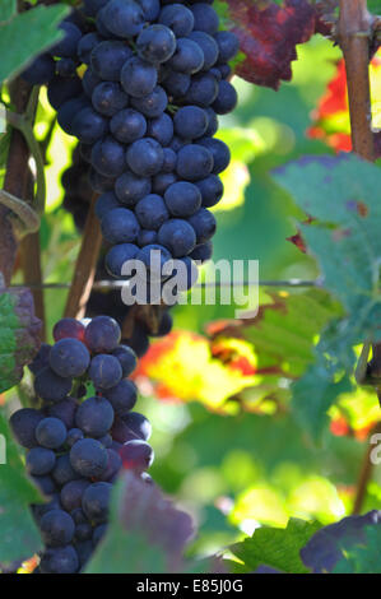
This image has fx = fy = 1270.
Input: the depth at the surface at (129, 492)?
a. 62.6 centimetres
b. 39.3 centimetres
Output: b.
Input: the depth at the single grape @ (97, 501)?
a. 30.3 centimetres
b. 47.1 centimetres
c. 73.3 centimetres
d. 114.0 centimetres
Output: b.
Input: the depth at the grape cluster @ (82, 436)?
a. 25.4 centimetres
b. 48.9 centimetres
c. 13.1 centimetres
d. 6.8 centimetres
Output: b.
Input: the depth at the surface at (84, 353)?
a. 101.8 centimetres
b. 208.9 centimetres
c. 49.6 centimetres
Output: c.
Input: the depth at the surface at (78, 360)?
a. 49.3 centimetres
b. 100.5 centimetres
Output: a.
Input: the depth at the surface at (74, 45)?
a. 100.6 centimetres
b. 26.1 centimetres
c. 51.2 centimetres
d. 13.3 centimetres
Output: c.
